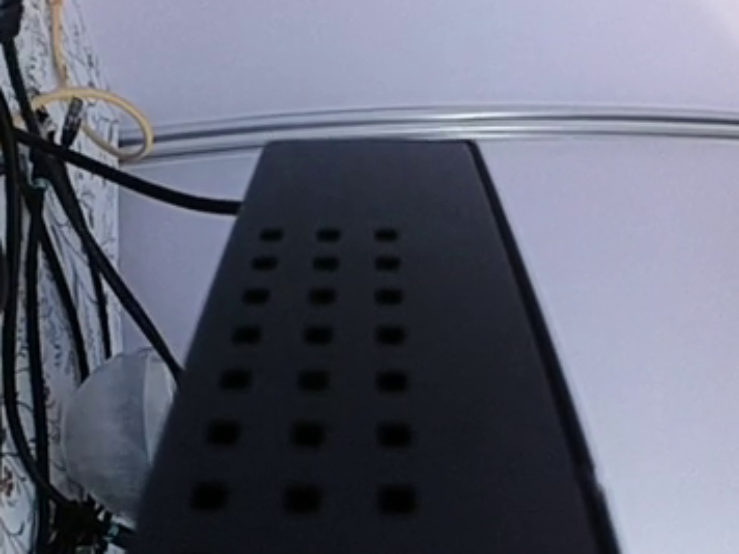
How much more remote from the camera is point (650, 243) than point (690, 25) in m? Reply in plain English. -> From the camera, point (650, 243) is more distant than point (690, 25) by 0.155 metres.
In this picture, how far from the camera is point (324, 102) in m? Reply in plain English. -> The distance from the camera to point (324, 102) is 0.768 metres.
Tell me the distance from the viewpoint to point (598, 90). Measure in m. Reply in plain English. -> The camera is separated from point (598, 90) by 0.788 metres.
